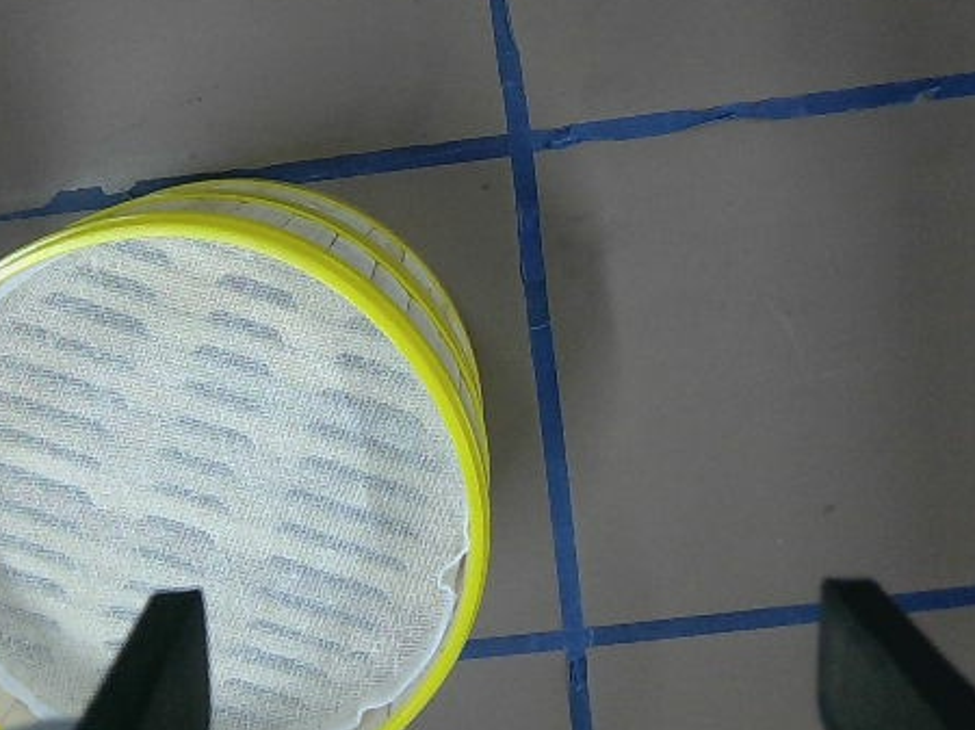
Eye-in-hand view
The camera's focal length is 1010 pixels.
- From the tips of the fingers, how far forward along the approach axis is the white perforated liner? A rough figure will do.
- Around 22 centimeters to go.
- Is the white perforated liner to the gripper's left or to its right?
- Left.
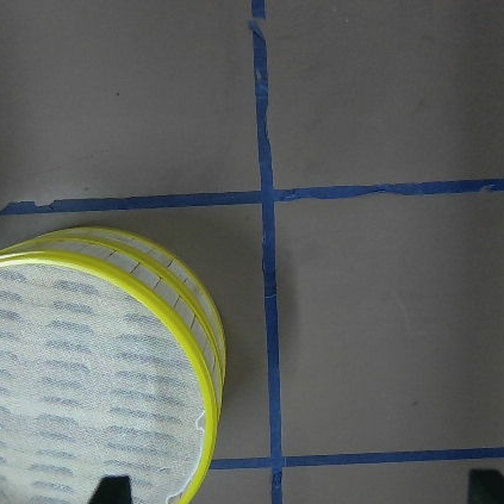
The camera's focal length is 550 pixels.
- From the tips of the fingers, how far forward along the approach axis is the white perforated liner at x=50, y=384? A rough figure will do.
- Around 23 centimeters to go.
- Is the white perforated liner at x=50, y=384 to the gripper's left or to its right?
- Left.
